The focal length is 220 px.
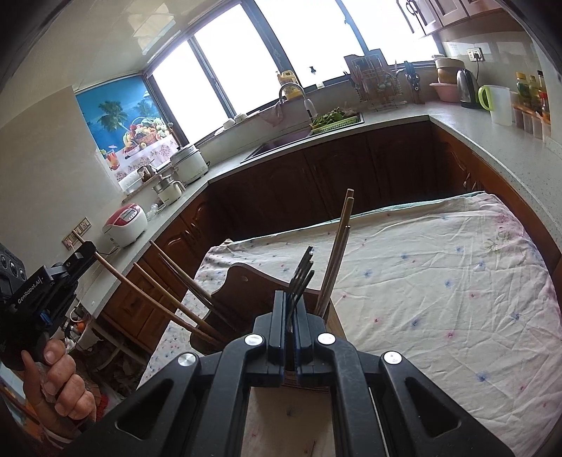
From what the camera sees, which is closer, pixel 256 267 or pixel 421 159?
pixel 256 267

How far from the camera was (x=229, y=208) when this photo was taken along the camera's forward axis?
1.52m

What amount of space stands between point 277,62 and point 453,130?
147.5cm

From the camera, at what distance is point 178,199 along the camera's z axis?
1.39m

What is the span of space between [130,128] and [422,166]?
7.678ft

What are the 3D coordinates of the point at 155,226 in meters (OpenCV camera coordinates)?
(-0.768, -0.084, 1.108)

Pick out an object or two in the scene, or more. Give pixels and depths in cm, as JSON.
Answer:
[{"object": "flower-print cloth", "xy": [439, 281], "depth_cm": 26.6}]

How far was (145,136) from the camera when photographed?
5.268 feet

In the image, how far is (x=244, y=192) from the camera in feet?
4.57

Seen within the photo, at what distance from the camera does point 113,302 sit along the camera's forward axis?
745 millimetres

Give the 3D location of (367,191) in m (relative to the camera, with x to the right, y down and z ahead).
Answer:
(0.473, -0.287, 1.162)

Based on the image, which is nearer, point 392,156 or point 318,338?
point 318,338

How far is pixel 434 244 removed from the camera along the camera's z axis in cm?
31.9

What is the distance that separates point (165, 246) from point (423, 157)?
4.848 ft

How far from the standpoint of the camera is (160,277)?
3.359 ft

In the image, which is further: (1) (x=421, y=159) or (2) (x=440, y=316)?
(1) (x=421, y=159)

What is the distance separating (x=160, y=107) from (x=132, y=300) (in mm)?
2050

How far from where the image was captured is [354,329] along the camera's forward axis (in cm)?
28.1
